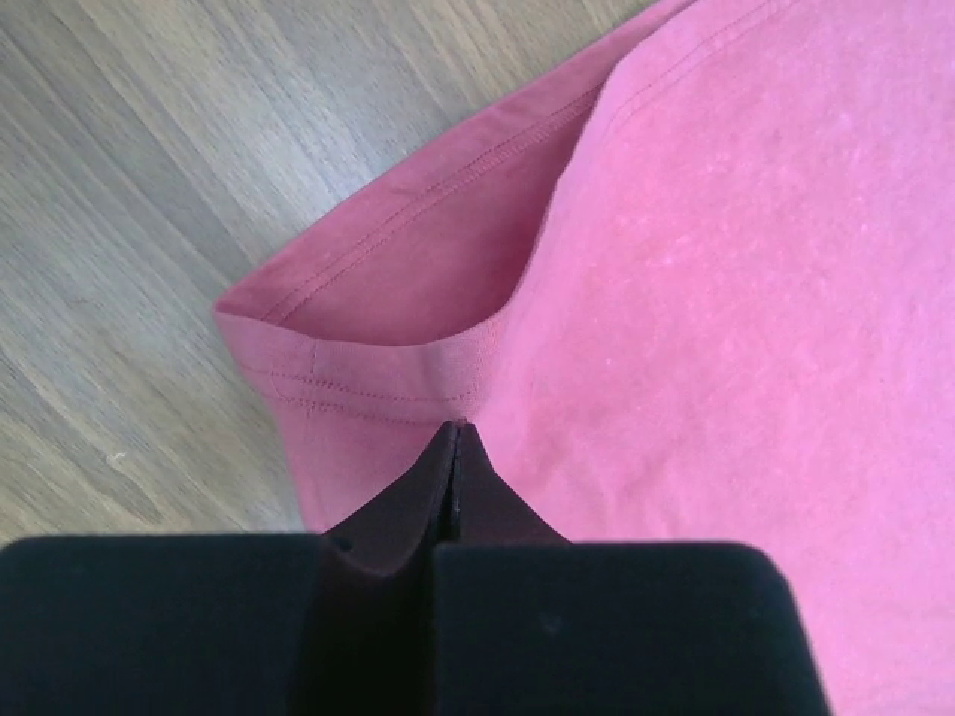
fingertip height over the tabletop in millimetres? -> The tips are 69mm up.
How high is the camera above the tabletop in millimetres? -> It's 208mm up.
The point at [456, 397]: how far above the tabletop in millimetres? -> Its height is 19mm.
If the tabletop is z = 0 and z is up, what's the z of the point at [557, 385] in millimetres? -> Its height is 0mm.
